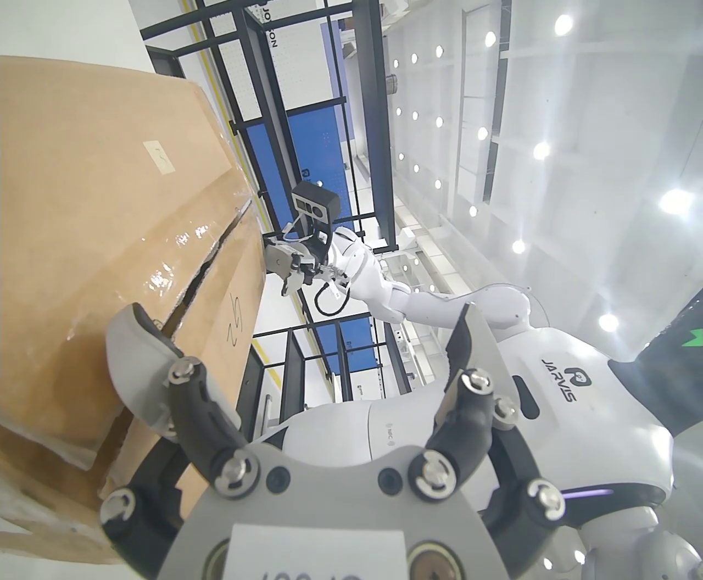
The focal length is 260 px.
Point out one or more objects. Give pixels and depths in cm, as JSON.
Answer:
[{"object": "box", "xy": [109, 191], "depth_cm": 10.4}]

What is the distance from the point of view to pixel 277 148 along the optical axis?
2.685ft

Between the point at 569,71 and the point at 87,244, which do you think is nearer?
the point at 87,244

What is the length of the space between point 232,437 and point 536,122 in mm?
5392

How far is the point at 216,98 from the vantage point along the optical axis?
7.747 ft

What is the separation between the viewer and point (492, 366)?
86mm

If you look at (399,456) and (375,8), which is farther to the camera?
(375,8)

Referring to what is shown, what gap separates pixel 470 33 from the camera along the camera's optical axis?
409.3 centimetres

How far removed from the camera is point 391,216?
0.992 meters

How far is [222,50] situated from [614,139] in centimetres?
449.6

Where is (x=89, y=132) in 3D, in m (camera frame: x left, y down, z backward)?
(0.101, -0.067, -0.099)

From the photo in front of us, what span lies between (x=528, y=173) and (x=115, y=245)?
533.3 cm

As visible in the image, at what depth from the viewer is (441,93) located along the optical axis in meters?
4.887

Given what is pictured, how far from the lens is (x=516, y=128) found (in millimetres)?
3998

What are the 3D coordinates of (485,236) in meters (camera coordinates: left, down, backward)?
(-2.881, -1.126, -4.987)

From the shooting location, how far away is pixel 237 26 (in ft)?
2.023

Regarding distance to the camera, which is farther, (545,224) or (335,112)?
(545,224)

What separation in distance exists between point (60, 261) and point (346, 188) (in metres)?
3.264
